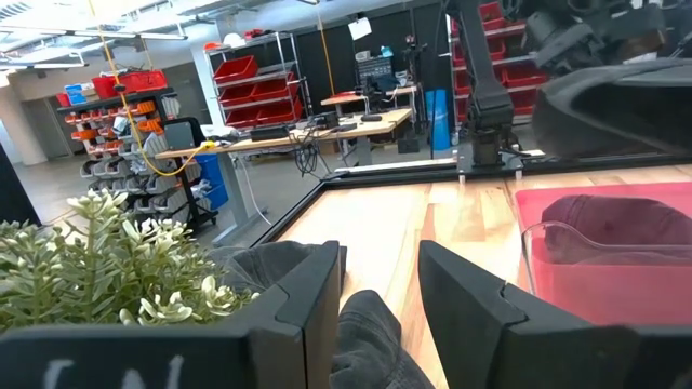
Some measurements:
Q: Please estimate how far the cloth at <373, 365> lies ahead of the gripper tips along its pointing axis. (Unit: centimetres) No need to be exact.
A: About 11 centimetres along the axis.
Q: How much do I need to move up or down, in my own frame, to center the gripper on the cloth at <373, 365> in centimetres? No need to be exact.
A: Go 16 centimetres down.
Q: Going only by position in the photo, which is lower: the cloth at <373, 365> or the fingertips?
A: The cloth at <373, 365> is lower in the photo.
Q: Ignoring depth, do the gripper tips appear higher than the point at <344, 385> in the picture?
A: Yes.
